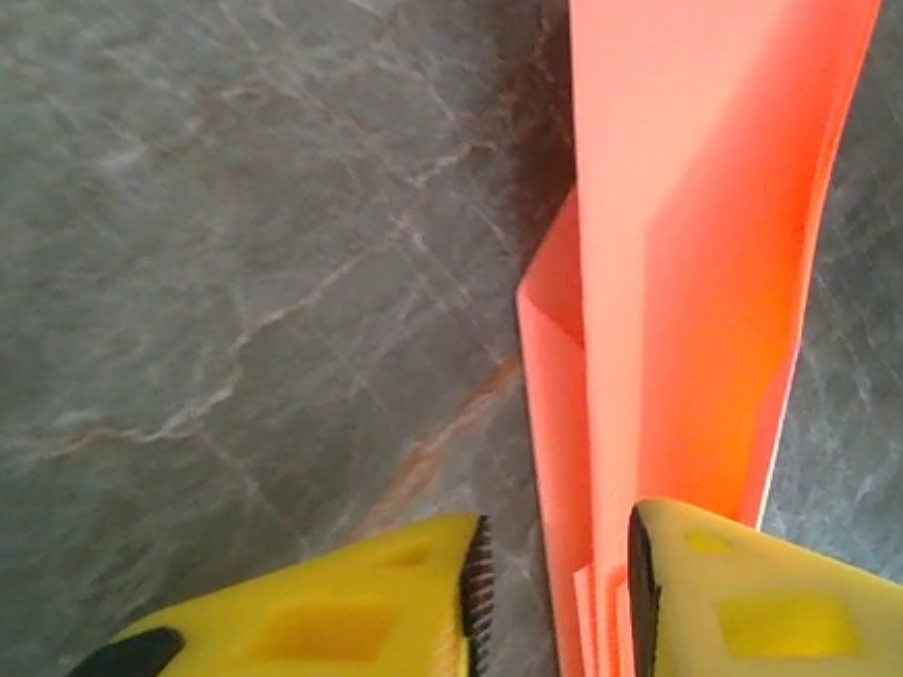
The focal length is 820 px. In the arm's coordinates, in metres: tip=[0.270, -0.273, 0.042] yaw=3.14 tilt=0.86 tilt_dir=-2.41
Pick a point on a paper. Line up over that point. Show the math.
Paper: at (723, 34)
Spot straight below the gripper: (420, 501)
Offset right in the image ≈ 0.055 m
Offset up in the image ≈ 0.076 m
Image right, in the arm's axes = (cos(yaw), sin(yaw)) = (cos(3.14), sin(3.14)) = (-1.000, 0.002)
Image up, in the arm's axes = (-sin(yaw), cos(yaw)) = (-0.002, -1.000)
Move = offset right · image right + offset up · image up = 0.055 · (-1.000, 0.002) + 0.076 · (-0.002, -1.000) = (-0.055, -0.076) m
Goal = tip + move = (0.270, -0.273) + (-0.055, -0.076) = (0.215, -0.349) m
Length of the move = √((-0.055)² + (-0.076)²) = 0.094 m
Already lined up (within 0.02 m)? 0.094 ≥ 0.02, so no
